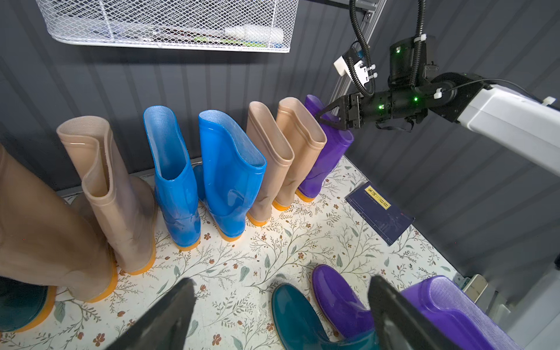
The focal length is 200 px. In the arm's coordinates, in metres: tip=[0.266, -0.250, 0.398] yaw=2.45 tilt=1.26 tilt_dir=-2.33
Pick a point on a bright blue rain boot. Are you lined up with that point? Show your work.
Bright blue rain boot: pixel (176, 183)
Where the gripper would land if it went straight down: below the image
Error right in the image: about -0.116 m
Error up in the image: about 0.148 m
Image right, in the arm's axes = (cos(yaw), sin(yaw)) = (cos(2.45), sin(2.45)) = (-0.770, 0.638)
Image up, in the arm's axes = (-sin(yaw), cos(yaw)) = (-0.638, -0.770)
Move = error right * image right + error up * image up = -0.116 * (-0.770, 0.638) + 0.148 * (-0.638, -0.770) = (-0.005, -0.188) m
New position = tip + move = (0.266, -0.250) + (-0.005, -0.188) = (0.261, -0.438) m
Distance to move = sqrt((-0.005)^2 + (-0.188)^2) = 0.188 m
Lined up (within 0.02 m)? 0.188 >= 0.02, so no
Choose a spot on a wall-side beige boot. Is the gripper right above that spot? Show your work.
Wall-side beige boot: pixel (119, 194)
Where the gripper would land if it went straight down: below the image
Error right in the image: about -0.182 m
Error up in the image: about 0.131 m
Image right, in the arm's axes = (cos(yaw), sin(yaw)) = (cos(2.45), sin(2.45)) = (-0.770, 0.638)
Image up, in the arm's axes = (-sin(yaw), cos(yaw)) = (-0.638, -0.770)
Move = error right * image right + error up * image up = -0.182 * (-0.770, 0.638) + 0.131 * (-0.638, -0.770) = (0.057, -0.217) m
New position = tip + move = (0.266, -0.250) + (0.057, -0.217) = (0.323, -0.467) m
Distance to move = sqrt(0.057^2 + (-0.217)^2) = 0.224 m
Lined up (within 0.02 m)? 0.224 >= 0.02, so no
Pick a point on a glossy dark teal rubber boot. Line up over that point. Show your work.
Glossy dark teal rubber boot: pixel (302, 334)
Where the gripper would land if it went straight down: below the image
Error right in the image: about 0.112 m
Error up in the image: about 0.026 m
Image right, in the arm's axes = (cos(yaw), sin(yaw)) = (cos(2.45), sin(2.45)) = (-0.770, 0.638)
Image up, in the arm's axes = (-sin(yaw), cos(yaw)) = (-0.638, -0.770)
Move = error right * image right + error up * image up = 0.112 * (-0.770, 0.638) + 0.026 * (-0.638, -0.770) = (-0.103, 0.051) m
New position = tip + move = (0.266, -0.250) + (-0.103, 0.051) = (0.163, -0.199) m
Distance to move = sqrt((-0.103)^2 + 0.051^2) = 0.115 m
Already lined up (within 0.02 m)? 0.115 >= 0.02, so no
